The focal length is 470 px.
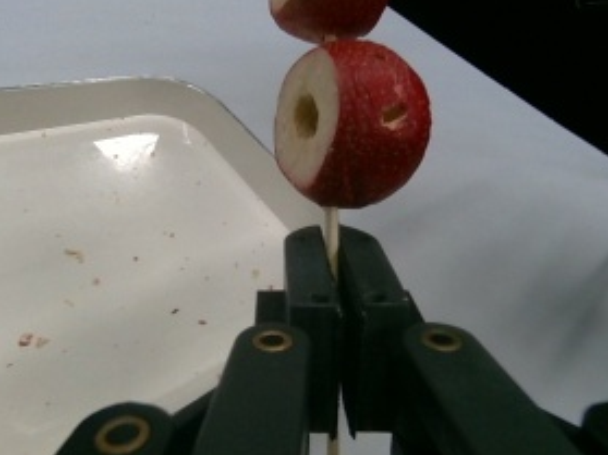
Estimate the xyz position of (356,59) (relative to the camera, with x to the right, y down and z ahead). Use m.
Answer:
(0.008, -0.026, 0.076)

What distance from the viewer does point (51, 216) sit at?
16.6 centimetres

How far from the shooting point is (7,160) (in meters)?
0.177

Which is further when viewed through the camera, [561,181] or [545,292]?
[561,181]

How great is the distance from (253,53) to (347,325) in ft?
0.922

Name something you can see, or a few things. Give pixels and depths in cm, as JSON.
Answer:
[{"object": "thin wooden skewer", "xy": [332, 238], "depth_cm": 9.3}]

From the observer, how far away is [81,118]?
0.206 meters

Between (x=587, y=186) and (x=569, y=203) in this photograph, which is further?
(x=587, y=186)

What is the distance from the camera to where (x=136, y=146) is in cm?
20.9

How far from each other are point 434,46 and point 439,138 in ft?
0.633

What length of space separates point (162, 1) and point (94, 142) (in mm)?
183

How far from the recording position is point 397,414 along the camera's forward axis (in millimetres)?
74

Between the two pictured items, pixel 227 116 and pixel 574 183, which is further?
pixel 574 183

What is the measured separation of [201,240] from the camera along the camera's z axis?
18.4 cm

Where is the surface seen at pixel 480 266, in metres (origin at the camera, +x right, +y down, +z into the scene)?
(0.089, 0.020, 0.244)

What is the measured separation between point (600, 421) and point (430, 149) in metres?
0.272

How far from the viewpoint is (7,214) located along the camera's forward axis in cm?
16.0

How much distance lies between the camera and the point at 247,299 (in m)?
0.172
